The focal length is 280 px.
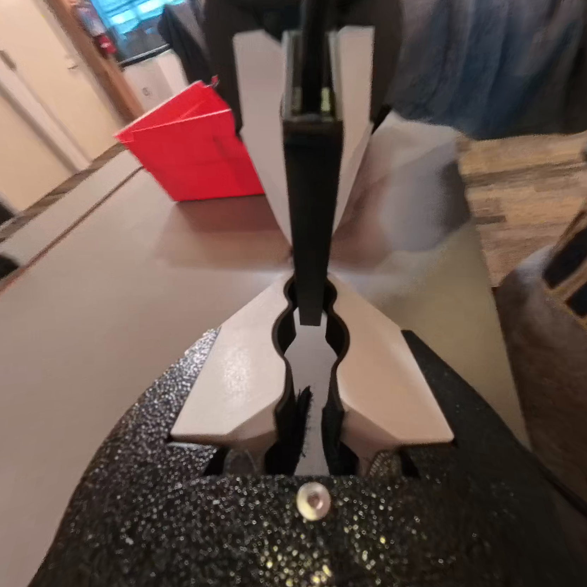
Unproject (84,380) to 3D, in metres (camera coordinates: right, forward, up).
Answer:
(-0.175, 0.250, -0.075)

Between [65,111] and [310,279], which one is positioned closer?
[310,279]

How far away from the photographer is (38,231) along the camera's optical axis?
549mm

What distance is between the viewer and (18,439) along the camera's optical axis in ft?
0.748

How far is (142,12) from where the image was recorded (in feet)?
13.802

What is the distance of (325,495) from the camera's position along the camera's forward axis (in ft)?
0.162

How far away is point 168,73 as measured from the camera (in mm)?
3767

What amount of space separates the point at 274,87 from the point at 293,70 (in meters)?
0.090

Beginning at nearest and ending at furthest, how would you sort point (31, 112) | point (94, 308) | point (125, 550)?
point (125, 550)
point (94, 308)
point (31, 112)

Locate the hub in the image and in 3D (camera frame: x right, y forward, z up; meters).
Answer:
(311,199), at (0.005, 0.070, 0.023)

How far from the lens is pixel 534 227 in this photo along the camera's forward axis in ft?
3.583

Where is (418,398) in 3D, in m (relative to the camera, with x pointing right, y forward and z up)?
(0.032, 0.069, -0.027)

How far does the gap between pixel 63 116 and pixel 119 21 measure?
5.542 ft

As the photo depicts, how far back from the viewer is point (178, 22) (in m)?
1.710

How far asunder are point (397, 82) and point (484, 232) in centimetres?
120.0

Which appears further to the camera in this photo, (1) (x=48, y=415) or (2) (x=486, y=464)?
(1) (x=48, y=415)

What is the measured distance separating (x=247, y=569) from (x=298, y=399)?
0.140 meters

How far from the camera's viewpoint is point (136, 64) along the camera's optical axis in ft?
12.269
